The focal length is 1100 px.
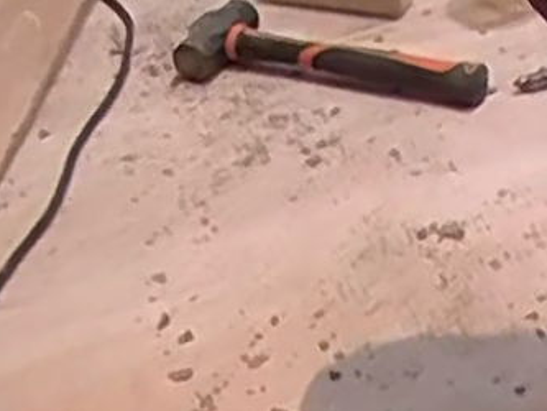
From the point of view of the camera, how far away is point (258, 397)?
2.229 feet

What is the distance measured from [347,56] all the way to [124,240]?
0.292m

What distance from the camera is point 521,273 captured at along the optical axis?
75.3 centimetres

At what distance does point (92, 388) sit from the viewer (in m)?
0.702

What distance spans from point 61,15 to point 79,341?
0.420m

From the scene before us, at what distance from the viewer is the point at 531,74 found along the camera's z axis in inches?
37.11

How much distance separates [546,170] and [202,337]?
0.998 feet

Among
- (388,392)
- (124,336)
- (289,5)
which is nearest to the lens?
(388,392)

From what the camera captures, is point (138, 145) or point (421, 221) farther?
point (138, 145)

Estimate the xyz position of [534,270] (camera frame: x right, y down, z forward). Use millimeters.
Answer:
(181, 45, 754)

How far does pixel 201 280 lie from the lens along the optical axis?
2.533 feet

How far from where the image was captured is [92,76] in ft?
3.339

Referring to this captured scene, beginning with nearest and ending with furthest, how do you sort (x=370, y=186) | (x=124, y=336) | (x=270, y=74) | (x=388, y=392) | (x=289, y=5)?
(x=388, y=392) → (x=124, y=336) → (x=370, y=186) → (x=270, y=74) → (x=289, y=5)

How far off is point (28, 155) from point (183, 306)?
0.728 ft

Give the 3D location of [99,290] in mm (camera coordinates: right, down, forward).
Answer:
(-121, 59, 774)

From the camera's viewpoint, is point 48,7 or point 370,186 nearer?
point 370,186

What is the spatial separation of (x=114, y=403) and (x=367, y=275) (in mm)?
196

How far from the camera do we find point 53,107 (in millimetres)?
960

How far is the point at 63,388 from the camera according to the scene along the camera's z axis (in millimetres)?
703

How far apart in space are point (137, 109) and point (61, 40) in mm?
130

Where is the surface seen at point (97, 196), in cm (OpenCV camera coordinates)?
(-13.4, -0.7, 84.9)

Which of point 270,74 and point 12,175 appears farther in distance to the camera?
point 270,74

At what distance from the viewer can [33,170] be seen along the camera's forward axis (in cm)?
88.6
